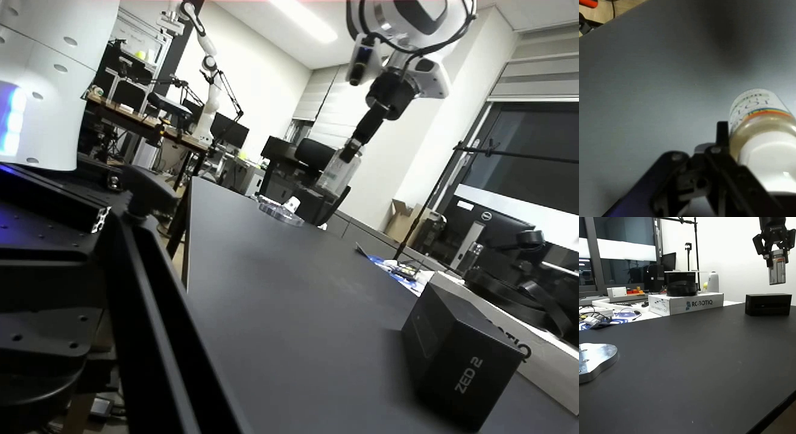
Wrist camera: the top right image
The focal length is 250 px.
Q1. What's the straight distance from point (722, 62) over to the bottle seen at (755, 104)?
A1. They're about 21.4 cm apart.

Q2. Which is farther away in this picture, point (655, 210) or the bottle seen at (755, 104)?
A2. I'd go with the bottle seen at (755, 104).

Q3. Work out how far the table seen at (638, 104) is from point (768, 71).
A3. ~21.6 cm

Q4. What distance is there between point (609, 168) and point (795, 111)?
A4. Close to 33.1 cm.

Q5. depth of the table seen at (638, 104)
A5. Estimated at 43.2 cm.

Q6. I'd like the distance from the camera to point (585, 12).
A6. Roughly 124.9 cm.

